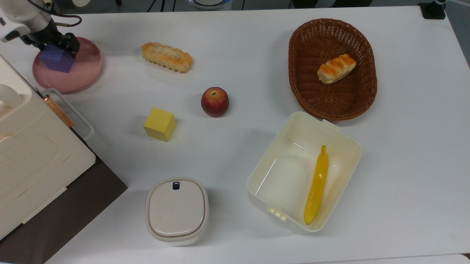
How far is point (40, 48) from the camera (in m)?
0.925
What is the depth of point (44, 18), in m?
0.769
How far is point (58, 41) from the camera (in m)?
0.870
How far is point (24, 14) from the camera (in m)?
0.720
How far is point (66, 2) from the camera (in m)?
0.697
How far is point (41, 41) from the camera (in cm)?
82.8
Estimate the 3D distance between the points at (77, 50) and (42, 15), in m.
0.155
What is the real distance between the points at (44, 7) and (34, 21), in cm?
4.4
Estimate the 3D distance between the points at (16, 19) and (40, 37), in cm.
8.9
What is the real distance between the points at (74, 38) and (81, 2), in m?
0.197
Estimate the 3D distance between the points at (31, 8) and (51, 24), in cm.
9.1
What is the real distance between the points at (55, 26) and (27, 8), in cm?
12.4
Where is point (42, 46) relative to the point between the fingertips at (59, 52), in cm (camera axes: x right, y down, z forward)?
-3.6, -1.2, -2.4
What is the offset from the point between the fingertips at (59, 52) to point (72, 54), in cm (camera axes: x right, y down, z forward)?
4.7, 1.1, -1.8
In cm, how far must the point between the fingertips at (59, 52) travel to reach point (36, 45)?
6.3
